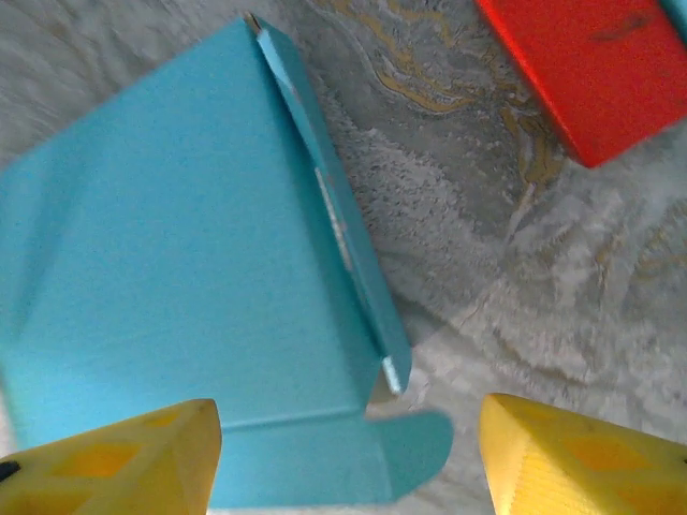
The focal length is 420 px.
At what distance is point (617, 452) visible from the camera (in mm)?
68

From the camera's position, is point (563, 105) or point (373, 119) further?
point (373, 119)

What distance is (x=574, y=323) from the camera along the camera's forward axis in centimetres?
15.2

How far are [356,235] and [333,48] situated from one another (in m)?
0.07

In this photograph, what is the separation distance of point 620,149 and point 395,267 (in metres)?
0.09

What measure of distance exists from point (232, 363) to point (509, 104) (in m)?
0.13

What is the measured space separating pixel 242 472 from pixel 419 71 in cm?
15.7

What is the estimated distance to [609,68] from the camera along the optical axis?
0.333ft

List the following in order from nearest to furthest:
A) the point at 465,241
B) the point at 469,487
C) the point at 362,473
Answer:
the point at 362,473
the point at 465,241
the point at 469,487

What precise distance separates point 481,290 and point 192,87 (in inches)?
4.97

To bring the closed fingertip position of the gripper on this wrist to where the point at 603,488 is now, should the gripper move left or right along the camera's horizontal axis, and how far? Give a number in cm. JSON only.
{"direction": "right", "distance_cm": 3.4}

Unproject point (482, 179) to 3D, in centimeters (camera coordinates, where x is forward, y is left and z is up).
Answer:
(14.7, -4.8, 2.8)

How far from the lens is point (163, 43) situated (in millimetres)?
170

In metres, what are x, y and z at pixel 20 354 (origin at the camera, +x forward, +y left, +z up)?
(0.196, 0.153, -0.046)

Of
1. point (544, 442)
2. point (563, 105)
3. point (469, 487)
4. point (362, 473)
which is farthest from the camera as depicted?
point (469, 487)

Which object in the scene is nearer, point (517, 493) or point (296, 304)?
point (517, 493)

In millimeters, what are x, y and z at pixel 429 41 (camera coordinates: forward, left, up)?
(139, -28, 72)

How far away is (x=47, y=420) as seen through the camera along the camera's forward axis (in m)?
0.20

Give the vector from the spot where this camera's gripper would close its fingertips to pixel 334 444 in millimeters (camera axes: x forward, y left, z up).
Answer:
(43, 5, -26)

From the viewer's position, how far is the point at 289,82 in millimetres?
129

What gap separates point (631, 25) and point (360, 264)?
96mm

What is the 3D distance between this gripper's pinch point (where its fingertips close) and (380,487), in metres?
0.06

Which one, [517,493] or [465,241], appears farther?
[465,241]

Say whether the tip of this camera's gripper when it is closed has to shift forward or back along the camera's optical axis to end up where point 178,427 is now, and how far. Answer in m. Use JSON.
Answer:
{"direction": "back", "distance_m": 0.017}

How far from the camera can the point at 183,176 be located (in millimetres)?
147

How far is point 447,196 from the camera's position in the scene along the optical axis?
0.15 metres

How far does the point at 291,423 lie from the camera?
0.466ft
